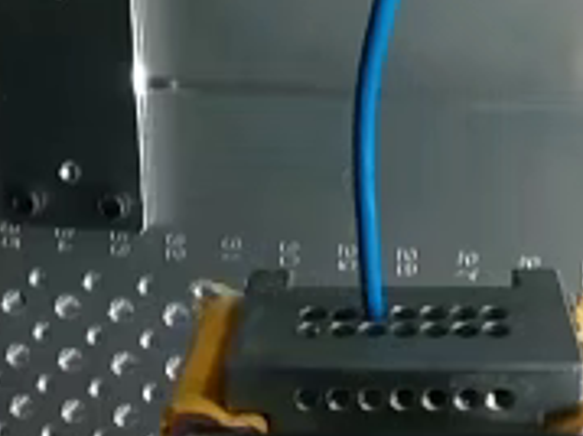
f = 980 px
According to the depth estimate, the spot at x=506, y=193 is thirty-one centimetres from the camera.
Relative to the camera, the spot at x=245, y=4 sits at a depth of thirty-one centimetres.
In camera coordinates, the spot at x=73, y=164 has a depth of thirty-four centimetres.
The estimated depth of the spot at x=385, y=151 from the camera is thirty-one centimetres.
